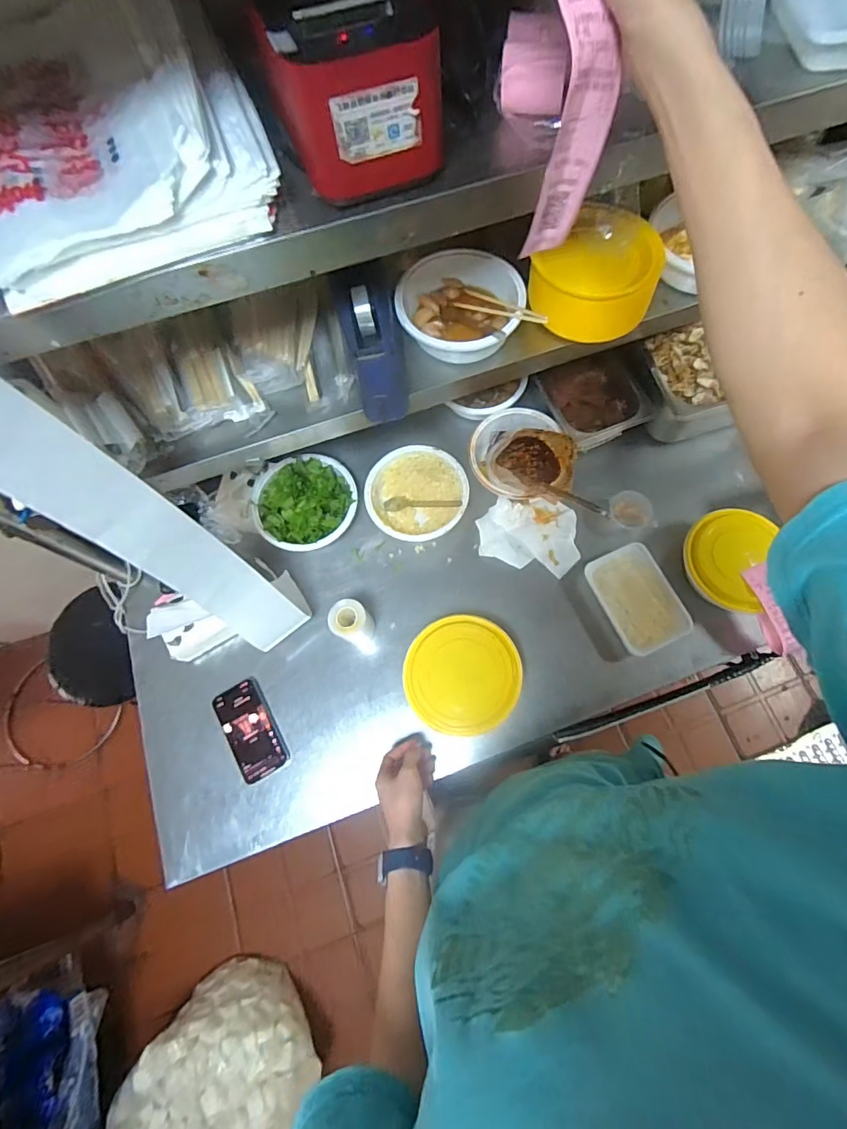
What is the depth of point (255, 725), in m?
0.74
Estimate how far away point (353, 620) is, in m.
0.73
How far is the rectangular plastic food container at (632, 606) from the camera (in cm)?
78.6
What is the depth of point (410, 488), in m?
0.81
